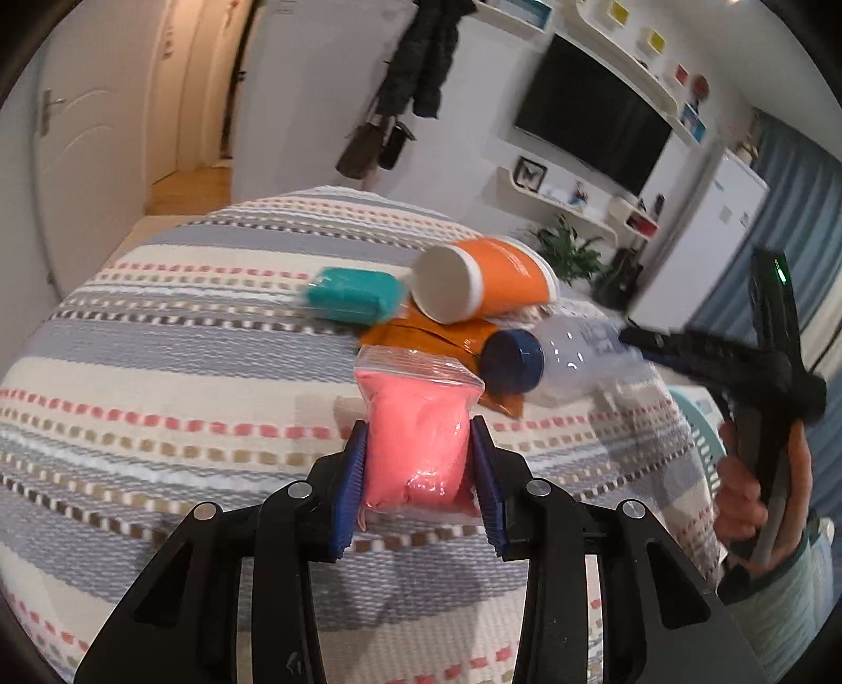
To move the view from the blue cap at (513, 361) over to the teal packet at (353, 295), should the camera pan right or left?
Left

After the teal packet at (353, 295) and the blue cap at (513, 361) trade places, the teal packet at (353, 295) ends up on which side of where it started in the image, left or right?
Right

